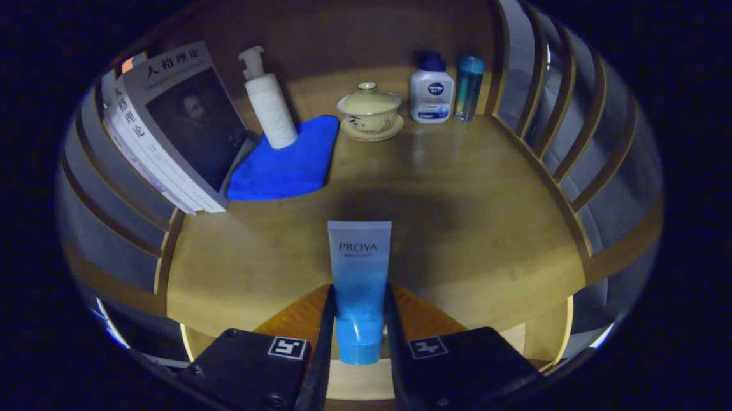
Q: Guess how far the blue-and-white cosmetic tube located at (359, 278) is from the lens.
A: Roughly 11.9 cm.
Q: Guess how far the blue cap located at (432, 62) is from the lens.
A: Roughly 18.9 cm.
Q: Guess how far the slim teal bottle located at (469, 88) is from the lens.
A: Roughly 22.9 cm.
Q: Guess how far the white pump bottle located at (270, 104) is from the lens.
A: Roughly 21.1 cm.
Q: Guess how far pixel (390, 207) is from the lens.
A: Roughly 19.9 cm.
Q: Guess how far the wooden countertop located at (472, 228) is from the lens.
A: Roughly 17.4 cm.
